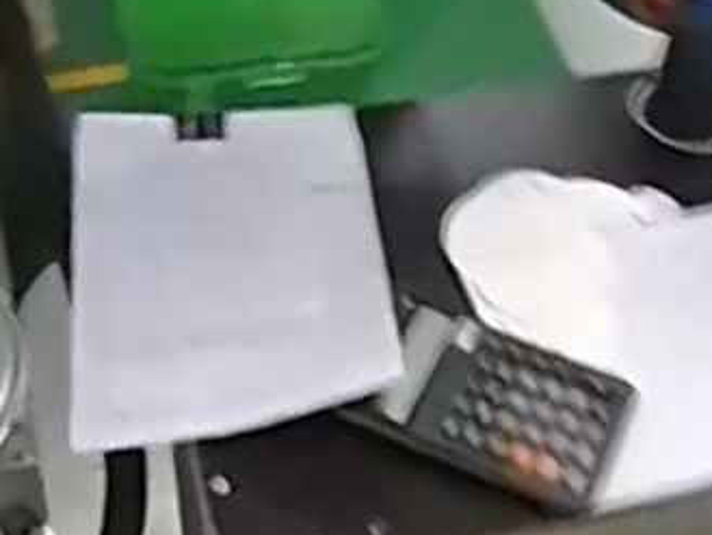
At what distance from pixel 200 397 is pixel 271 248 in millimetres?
130

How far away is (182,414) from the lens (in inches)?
32.01

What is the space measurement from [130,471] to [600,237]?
0.520m

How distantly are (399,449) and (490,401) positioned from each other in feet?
0.219

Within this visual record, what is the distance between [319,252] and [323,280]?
0.088 ft

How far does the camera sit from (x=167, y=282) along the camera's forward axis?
88.9cm

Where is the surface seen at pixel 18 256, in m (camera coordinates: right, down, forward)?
(-0.423, -0.013, 1.653)

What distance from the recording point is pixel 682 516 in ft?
2.732

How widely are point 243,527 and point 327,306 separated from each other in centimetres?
16.0

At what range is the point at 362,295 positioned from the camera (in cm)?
86.5

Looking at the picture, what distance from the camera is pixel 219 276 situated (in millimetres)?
888

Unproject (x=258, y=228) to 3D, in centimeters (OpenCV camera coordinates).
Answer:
(-6.7, -2.7, 91.4)

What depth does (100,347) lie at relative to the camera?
0.855 metres

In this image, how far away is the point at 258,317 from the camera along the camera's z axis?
2.823 ft

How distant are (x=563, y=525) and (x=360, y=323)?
6.97 inches

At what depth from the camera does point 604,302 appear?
937 mm

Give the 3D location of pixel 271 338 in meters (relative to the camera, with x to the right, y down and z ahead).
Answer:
(-0.054, 0.046, 0.847)

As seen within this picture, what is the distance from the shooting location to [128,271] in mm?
896
